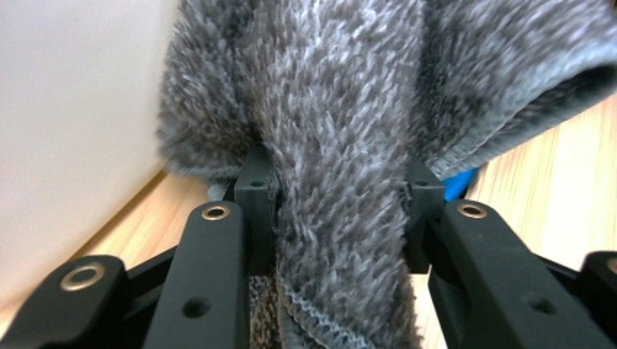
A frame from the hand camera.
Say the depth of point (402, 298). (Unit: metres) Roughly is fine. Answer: 0.07 metres
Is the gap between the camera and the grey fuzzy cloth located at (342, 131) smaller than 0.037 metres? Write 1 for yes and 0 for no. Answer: 0
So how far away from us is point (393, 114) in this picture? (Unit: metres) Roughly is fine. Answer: 0.07 metres
